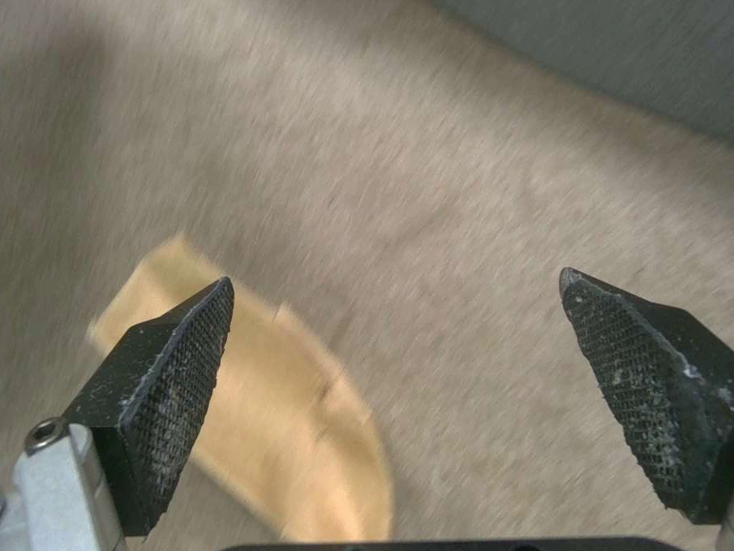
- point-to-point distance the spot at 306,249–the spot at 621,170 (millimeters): 283
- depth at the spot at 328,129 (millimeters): 343
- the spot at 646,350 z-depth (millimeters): 86
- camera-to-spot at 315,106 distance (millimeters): 347
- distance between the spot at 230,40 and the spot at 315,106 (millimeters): 89
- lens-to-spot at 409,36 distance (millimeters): 366
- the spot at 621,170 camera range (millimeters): 347
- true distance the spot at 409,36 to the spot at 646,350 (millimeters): 333
